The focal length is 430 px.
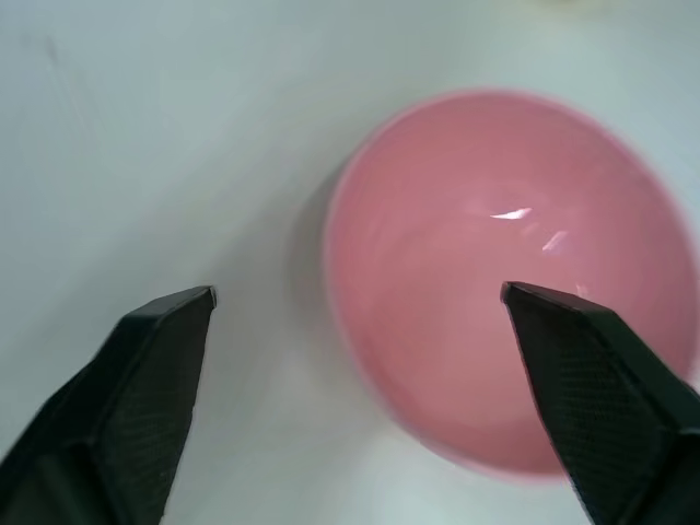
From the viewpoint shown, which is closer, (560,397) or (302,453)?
(560,397)

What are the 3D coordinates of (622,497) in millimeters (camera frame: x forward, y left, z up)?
(64, -42, -35)

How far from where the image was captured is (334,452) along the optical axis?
0.570ft

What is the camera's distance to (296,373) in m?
0.179

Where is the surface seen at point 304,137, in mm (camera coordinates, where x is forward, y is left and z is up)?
(212, 20, 62)

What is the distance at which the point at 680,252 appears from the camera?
0.176 metres

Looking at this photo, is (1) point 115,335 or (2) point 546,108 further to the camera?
(2) point 546,108

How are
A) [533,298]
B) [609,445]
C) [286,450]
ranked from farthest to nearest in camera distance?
1. [286,450]
2. [533,298]
3. [609,445]

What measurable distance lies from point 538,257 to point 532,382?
0.122m

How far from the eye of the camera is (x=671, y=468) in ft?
0.188

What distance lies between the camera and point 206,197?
198 mm

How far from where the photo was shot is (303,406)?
0.176 metres

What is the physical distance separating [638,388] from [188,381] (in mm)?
77

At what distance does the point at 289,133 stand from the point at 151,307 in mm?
149

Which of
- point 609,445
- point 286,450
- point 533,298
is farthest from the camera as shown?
point 286,450

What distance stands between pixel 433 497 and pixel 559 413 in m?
0.109

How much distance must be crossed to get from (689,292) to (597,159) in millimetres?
66

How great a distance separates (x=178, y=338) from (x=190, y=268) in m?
0.115

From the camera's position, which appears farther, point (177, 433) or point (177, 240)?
point (177, 240)

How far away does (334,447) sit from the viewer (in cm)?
17.4

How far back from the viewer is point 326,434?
0.175 m

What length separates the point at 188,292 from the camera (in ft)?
0.325

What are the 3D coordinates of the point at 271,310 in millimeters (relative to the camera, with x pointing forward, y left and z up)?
(185, 31, -21)
